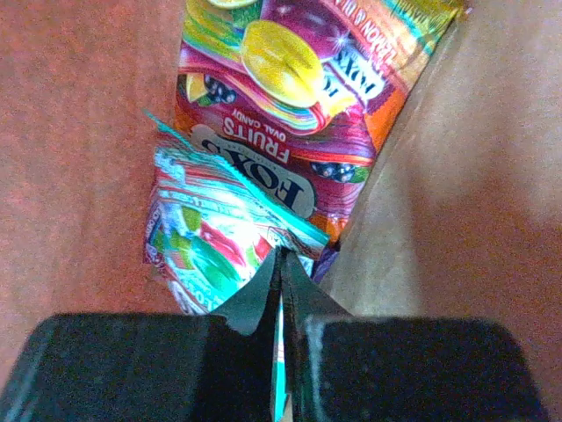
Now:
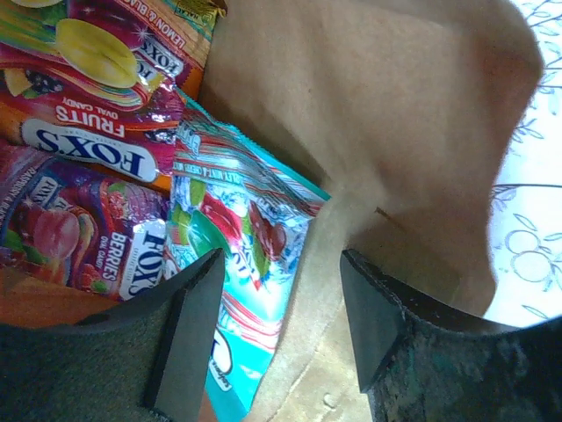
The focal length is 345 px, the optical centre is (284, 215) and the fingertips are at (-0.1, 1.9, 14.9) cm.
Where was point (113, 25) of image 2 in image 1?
[308, 29]
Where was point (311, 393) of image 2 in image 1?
out of view
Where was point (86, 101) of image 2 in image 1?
[255, 117]
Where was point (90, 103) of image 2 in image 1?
[259, 119]
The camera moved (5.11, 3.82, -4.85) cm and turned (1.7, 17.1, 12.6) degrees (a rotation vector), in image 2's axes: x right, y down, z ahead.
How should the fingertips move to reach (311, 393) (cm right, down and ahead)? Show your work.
Match in image 1: out of view, so can't triangulate
Depth: about 17.9 cm
Right of the camera = (x - centre x) * depth / focal length = (311 - 284) * 17.9 / 345 = 1.4 cm
Down from the camera = (y - centre y) * depth / focal length = (393 - 215) * 17.9 / 345 = 9.2 cm
Offset = (right, down, depth) - fingertips = (1.4, 9.2, 17.9) - (-0.1, 1.9, 14.9) = (1.5, 7.3, 3.0) cm
Between the fingers? no
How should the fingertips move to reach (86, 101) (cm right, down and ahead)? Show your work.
Match in image 1: (255, 117)
Lens distortion: small
With the camera's turn undone = (255, 117) rotated by (-1.7, -17.1, -12.6) degrees = (125, 142)
Parallax in y = 142 - 101 = 41 px
Pixels from centre = 142 - 215 = -73 px
Depth = (focal length * move down - pixels from centre * move ahead) / parallax = (345 * 3.82 - (-73) * (-4.85)) / 41 = (1317.9 - 354.05) / 41 = 963.85 / 41 = 23.5 cm
Right of the camera: about -13.6 cm
Down from the camera: about -7.9 cm
Offset = (right, down, depth) - fingertips = (-13.6, -7.9, 23.5) - (-0.1, 1.9, 14.9) = (-13.5, -9.8, 8.6) cm
Between the fingers? no
